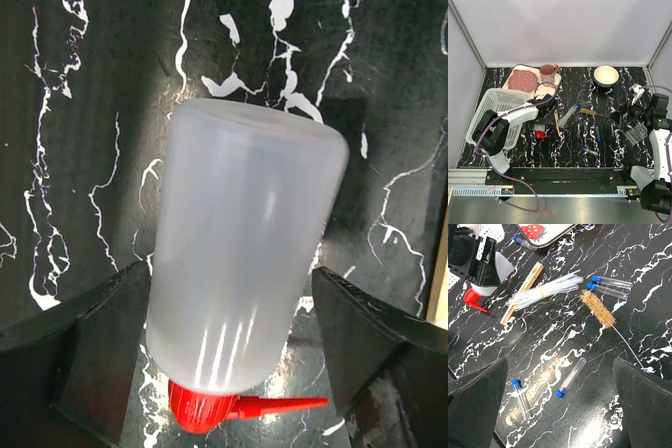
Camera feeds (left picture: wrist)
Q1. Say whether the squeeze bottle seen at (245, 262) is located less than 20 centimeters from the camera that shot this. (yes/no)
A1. Yes

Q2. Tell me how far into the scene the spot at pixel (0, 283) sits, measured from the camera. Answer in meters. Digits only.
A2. 0.204

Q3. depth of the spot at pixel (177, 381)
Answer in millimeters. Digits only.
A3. 138

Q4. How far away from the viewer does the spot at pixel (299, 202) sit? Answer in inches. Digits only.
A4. 4.2

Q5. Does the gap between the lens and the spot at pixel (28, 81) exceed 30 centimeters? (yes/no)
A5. No

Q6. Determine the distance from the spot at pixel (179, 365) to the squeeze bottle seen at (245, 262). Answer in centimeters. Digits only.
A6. 5.0

